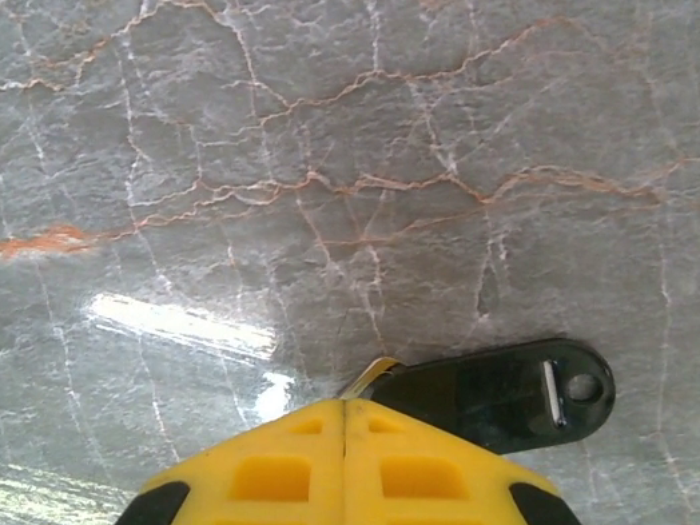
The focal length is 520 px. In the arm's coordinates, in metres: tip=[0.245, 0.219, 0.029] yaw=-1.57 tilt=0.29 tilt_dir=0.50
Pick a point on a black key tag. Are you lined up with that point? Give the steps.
Black key tag: at (502, 397)
Going straight down, the gripper lands at: (359, 383)
Error right in the picture ≈ 0.028 m
Error up in the picture ≈ 0.001 m
Picture right, in the arm's axes = (cos(yaw), sin(yaw)) = (cos(-1.57), sin(-1.57)) = (0.001, -1.000)
Picture up, in the arm's axes = (-sin(yaw), cos(yaw)) = (1.000, 0.001)
Move = error right × picture right + error up × picture up = 0.028 × (0.001, -1.000) + 0.001 × (1.000, 0.001) = (0.001, -0.028) m
Target = tip + move = (0.245, 0.219) + (0.001, -0.028) = (0.246, 0.191) m
Length of the move = √(0.001² + (-0.028)²) = 0.028 m
Lined up (within 0.02 m)? 0.028 ≥ 0.02, so no
